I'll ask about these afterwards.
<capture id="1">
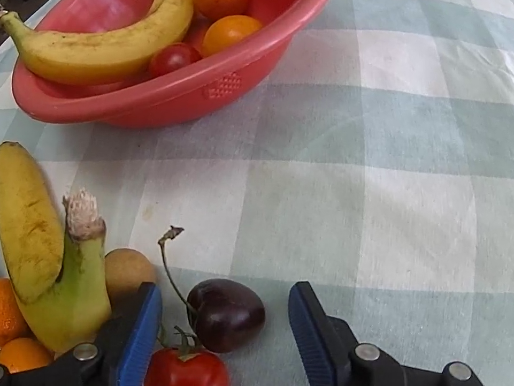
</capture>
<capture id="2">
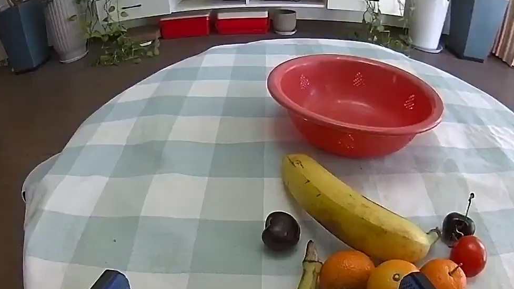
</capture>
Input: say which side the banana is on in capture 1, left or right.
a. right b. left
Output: b
